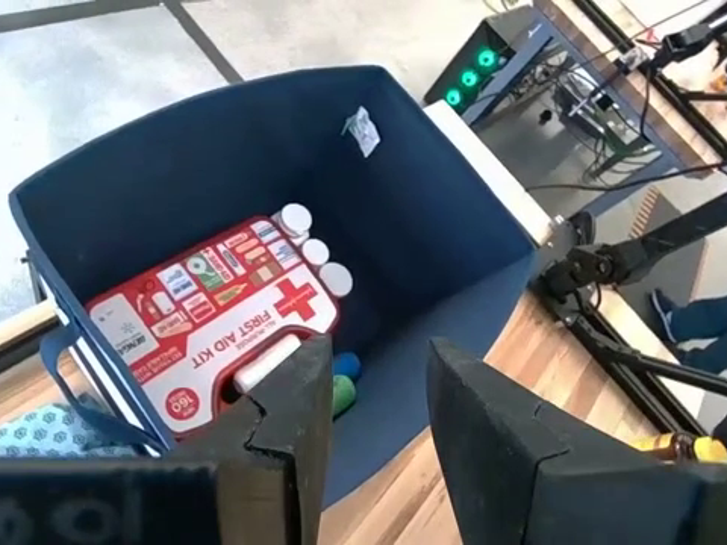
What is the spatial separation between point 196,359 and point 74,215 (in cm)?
17.3

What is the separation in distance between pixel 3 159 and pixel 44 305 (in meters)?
1.198

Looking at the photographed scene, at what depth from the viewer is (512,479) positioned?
0.212 feet

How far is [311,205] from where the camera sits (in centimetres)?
63.5

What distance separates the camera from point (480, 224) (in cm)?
52.7

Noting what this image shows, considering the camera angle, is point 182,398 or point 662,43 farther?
point 662,43

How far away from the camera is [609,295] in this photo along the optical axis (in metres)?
0.966

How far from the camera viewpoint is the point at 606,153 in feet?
9.250

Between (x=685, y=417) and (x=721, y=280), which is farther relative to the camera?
(x=721, y=280)

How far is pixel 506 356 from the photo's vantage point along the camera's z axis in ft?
2.572

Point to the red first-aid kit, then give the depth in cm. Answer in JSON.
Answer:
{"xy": [217, 309], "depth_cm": 49.4}

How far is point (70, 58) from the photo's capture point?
5.381 ft

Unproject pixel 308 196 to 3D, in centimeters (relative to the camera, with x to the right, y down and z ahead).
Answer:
(-7.1, -9.7, 62.4)

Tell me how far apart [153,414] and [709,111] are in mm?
2045

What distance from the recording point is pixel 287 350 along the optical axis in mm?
513

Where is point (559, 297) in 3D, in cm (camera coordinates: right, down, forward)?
(34.2, 4.4, 87.2)

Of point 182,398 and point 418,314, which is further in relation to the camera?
point 418,314

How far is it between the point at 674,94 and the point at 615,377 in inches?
48.86
